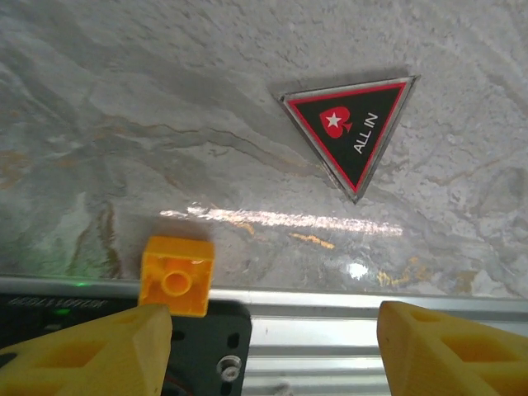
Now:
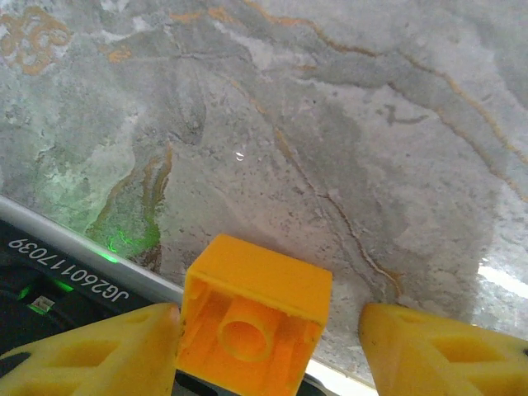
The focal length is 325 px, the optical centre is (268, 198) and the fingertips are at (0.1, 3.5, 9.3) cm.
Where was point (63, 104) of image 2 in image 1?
[33, 199]
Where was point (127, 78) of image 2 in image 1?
[74, 173]
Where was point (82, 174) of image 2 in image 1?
[55, 236]
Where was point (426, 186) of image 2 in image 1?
[242, 178]
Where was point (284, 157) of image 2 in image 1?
[173, 186]
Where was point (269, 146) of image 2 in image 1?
[164, 184]
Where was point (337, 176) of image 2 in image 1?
[202, 187]
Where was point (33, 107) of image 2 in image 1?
[10, 207]
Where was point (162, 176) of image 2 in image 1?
[110, 219]
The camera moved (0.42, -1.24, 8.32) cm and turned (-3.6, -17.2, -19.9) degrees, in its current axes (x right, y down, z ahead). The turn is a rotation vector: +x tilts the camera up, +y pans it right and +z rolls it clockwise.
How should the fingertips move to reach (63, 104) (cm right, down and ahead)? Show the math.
Match in image 1: (33, 199)
Lens distortion: small
With the camera's turn undone = (33, 199) rotated by (3.6, 17.2, 19.9) degrees = (170, 126)
Parallax in x = 170 − 63 = 107 px
Pixels from centre = 170 − 268 = -98 px
Depth = (focal length × move right − pixels from centre × move ahead) / parallax = (325 × 0.42 − (-98) × 8.32) / 107 = (136.5 − (-815.36)) / 107 = 951.86 / 107 = 8.9 cm
Right of the camera = (x − centre x) × depth / focal length = (63 − 268) × 8.9 / 325 = -5.6 cm
Down from the camera = (y − centre y) × depth / focal length = (104 − 198) × 8.9 / 325 = -2.6 cm
From the fingertips = (right, down, depth) − fingertips = (-5.6, -2.6, 8.9) − (0.1, 3.5, 9.3) = (-5.7, -6.1, -0.4) cm
Would closing now pinch that exact spot? no
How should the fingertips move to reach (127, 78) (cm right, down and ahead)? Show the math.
Match in image 1: (74, 173)
Lens distortion: small
With the camera's turn undone = (74, 173) rotated by (3.6, 17.2, 19.9) degrees = (207, 114)
Parallax in x = 207 − 127 = 80 px
Pixels from centre = 207 − 268 = -61 px
Depth = (focal length × move right − pixels from centre × move ahead) / parallax = (325 × 0.42 − (-61) × 8.32) / 80 = (136.5 − (-507.52)) / 80 = 644.02 / 80 = 8.1 cm
Right of the camera = (x − centre x) × depth / focal length = (127 − 268) × 8.1 / 325 = -3.5 cm
Down from the camera = (y − centre y) × depth / focal length = (78 − 198) × 8.1 / 325 = -3.0 cm
From the fingertips = (right, down, depth) − fingertips = (-3.5, -3.0, 8.1) − (0.1, 3.5, 9.3) = (-3.6, -6.5, -1.2) cm
Would closing now pinch that exact spot? no
